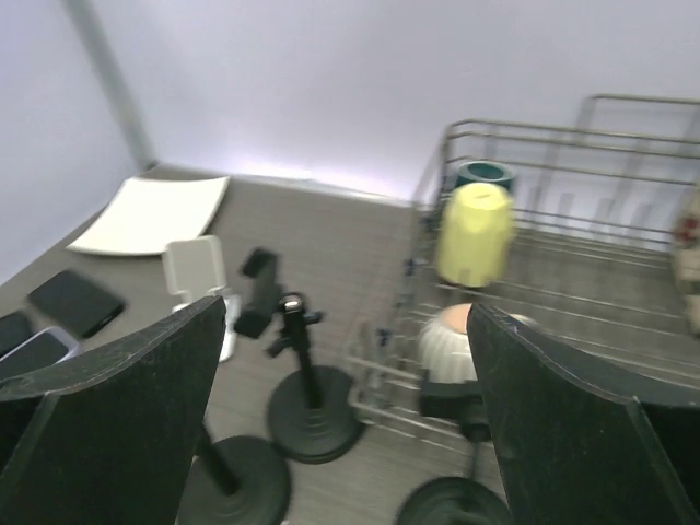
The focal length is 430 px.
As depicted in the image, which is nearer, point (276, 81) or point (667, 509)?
point (667, 509)

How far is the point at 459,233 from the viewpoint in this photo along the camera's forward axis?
0.500 metres

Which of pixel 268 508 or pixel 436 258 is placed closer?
pixel 268 508

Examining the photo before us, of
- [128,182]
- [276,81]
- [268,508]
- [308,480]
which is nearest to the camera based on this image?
[268,508]

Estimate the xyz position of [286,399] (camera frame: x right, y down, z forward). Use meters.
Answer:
(-0.072, 0.152, 0.472)

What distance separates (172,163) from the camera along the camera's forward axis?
0.955 metres

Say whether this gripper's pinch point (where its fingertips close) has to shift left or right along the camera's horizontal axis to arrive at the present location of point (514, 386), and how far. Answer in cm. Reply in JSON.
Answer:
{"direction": "right", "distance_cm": 4.4}

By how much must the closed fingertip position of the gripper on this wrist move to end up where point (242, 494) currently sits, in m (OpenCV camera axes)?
(-0.101, 0.202, 0.253)

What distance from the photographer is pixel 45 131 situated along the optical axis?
749 millimetres

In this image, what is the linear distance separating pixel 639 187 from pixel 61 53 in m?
0.971

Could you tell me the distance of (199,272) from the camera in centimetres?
52.9

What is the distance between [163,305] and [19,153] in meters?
0.397

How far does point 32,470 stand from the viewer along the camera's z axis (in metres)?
0.062

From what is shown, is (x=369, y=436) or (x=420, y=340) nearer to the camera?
(x=420, y=340)

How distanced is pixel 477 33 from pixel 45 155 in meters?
0.749

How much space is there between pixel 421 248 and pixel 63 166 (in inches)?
26.67

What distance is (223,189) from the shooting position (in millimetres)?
793

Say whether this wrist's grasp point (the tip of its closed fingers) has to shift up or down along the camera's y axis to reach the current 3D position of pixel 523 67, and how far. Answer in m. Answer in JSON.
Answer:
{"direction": "up", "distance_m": 0.278}

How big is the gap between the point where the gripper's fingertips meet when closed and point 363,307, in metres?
0.436

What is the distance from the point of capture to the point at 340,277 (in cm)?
63.0

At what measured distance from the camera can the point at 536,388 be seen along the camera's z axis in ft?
0.310

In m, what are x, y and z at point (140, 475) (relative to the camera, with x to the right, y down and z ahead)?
(-0.046, 0.046, 0.092)

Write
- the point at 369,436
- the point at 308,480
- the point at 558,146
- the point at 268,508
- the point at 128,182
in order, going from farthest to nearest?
the point at 128,182, the point at 558,146, the point at 369,436, the point at 308,480, the point at 268,508

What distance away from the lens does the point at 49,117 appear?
75.2 cm

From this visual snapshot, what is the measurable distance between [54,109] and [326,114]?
1.603ft

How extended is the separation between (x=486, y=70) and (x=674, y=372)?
1.445 feet

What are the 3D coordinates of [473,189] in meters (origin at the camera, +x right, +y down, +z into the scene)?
(0.144, -0.086, 0.508)
